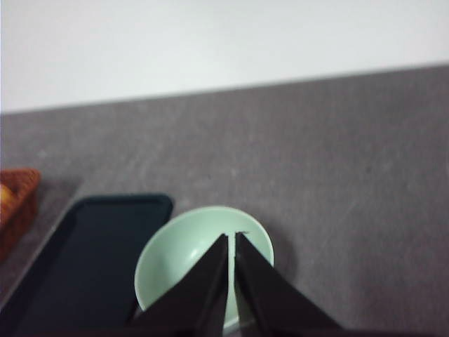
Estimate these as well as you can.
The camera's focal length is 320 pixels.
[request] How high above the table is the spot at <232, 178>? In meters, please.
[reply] It's 0.000 m up.
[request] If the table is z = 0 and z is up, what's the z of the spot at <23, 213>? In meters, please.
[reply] It's 0.032 m up.
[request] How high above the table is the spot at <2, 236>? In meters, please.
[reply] It's 0.040 m up.
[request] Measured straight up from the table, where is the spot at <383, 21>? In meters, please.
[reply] Its height is 0.092 m.
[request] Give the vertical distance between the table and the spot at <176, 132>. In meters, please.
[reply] It's 0.000 m up.
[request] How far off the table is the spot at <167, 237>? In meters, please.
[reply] It's 0.043 m up.
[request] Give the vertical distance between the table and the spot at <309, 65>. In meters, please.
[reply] Its height is 0.027 m.
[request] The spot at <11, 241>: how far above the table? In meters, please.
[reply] It's 0.019 m up.
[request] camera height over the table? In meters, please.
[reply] It's 0.316 m up.
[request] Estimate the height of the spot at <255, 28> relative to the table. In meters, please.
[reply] It's 0.113 m up.
